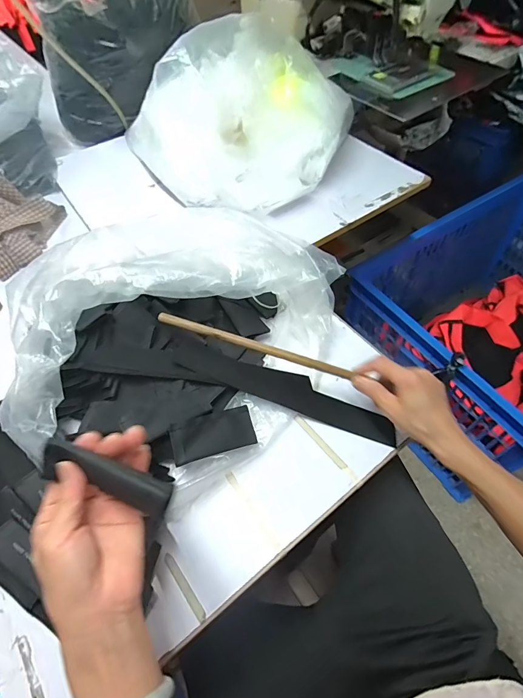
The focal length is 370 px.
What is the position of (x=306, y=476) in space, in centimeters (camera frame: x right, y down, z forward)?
(5.6, 15.9, 46.4)

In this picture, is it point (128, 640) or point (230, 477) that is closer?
point (128, 640)

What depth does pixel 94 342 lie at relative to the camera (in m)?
0.538

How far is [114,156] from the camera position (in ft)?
2.819

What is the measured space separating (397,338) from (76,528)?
3.048 feet

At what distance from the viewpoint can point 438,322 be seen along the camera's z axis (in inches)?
44.85

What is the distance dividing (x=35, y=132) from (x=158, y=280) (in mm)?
672

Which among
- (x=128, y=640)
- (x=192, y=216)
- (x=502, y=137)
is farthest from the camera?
(x=502, y=137)

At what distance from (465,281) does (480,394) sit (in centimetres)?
81.2

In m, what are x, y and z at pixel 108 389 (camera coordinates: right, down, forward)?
(-0.203, 0.054, 0.490)

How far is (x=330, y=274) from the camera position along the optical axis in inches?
24.17

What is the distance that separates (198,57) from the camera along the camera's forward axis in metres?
0.641

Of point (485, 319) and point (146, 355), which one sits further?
point (485, 319)

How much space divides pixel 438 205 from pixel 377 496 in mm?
1674

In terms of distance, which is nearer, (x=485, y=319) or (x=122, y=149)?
(x=122, y=149)

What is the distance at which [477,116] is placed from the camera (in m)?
1.357

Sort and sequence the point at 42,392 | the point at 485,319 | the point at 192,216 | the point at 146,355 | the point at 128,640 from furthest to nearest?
the point at 485,319, the point at 192,216, the point at 146,355, the point at 42,392, the point at 128,640

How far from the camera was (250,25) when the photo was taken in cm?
71.9

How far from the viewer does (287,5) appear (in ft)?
3.045

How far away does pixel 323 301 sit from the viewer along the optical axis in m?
0.539

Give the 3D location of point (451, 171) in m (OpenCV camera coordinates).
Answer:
(0.821, -0.768, 1.604)

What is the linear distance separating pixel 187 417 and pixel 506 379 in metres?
1.126

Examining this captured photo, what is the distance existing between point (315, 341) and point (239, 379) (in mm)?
125
